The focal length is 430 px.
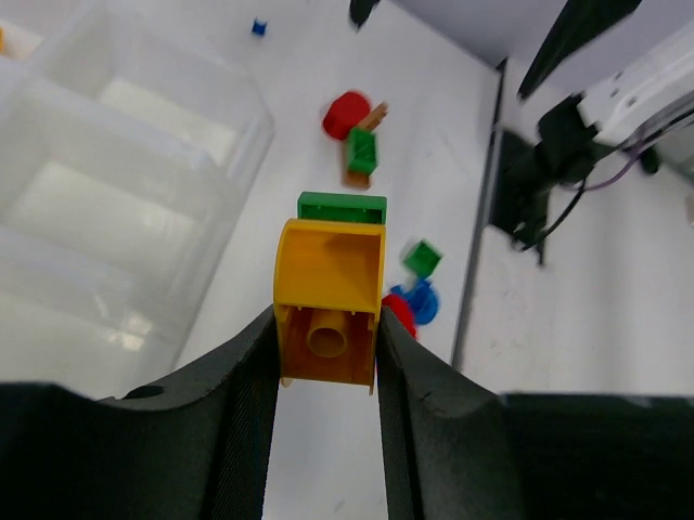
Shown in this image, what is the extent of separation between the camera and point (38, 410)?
3.6 cm

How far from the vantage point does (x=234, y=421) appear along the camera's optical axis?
8.3 centimetres

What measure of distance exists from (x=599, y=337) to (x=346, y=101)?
0.479 meters

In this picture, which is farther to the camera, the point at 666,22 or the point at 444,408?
the point at 666,22

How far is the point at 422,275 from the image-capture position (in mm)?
483

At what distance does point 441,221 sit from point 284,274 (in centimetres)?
44.4

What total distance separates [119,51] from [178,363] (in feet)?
0.996

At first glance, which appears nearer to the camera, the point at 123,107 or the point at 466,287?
the point at 123,107

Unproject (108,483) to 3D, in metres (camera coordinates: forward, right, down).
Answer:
(0.047, -0.026, 0.025)

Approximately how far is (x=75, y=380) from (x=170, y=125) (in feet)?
0.854

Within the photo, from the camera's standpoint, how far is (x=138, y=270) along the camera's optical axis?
367 millimetres

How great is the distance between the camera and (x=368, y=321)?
0.131m

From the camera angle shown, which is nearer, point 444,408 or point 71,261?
point 444,408

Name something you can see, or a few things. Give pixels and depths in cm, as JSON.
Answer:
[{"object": "yellow brick", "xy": [325, 293], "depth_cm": 12.5}]

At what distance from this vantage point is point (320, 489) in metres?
0.362

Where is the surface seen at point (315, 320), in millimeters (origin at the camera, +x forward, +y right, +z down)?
(130, -9, 18)

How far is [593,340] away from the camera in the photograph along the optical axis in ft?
1.951

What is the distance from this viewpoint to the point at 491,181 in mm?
605
